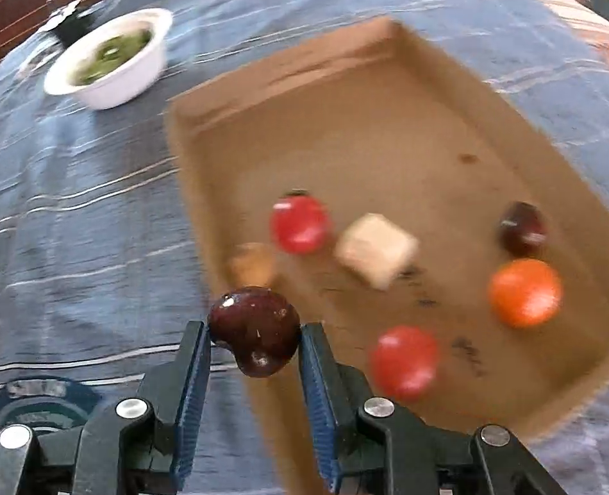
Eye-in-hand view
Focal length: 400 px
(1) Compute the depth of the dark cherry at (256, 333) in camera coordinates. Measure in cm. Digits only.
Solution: 11.7
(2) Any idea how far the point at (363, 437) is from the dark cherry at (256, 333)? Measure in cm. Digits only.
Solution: 5.0
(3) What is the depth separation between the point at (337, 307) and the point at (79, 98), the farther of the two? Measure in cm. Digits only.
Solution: 11.4
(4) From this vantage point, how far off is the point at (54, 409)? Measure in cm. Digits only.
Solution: 20.6
